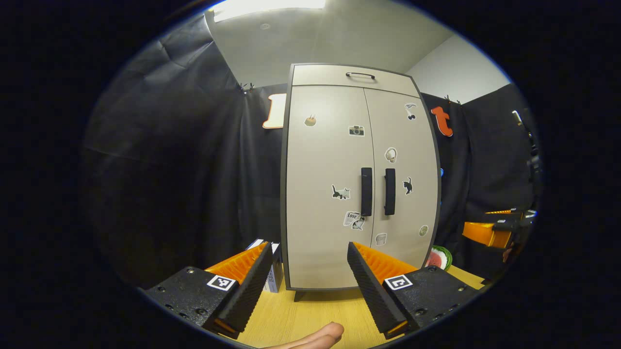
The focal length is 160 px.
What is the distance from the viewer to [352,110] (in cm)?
43.2

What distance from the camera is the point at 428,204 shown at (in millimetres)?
390

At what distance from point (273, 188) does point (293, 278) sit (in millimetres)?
606

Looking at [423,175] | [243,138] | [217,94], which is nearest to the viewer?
[423,175]

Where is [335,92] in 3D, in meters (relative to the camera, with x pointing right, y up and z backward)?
(0.084, 0.318, -0.443)

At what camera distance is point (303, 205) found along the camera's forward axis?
41.7 cm

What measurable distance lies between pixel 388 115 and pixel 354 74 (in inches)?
9.16

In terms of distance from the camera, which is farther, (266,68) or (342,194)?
(266,68)

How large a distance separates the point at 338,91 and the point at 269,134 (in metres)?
0.595

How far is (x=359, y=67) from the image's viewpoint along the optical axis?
0.461 metres

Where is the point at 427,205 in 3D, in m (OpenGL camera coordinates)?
(0.383, -0.107, -0.390)

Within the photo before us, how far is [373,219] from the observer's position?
40.5 centimetres

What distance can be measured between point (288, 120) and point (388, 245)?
0.536 metres

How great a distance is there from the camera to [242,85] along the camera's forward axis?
0.944 metres

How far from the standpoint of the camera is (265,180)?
2.985ft

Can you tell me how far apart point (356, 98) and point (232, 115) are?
748mm

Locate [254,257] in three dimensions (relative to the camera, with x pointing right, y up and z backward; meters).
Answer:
(-0.047, -0.079, -0.111)

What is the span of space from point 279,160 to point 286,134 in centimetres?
49.5

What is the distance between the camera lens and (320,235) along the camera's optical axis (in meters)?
0.410

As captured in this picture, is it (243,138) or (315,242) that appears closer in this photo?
(315,242)

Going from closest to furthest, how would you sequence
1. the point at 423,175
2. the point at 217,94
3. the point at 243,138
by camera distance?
the point at 423,175, the point at 217,94, the point at 243,138

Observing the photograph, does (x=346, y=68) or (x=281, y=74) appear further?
(x=281, y=74)

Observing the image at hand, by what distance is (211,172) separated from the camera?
0.646 metres
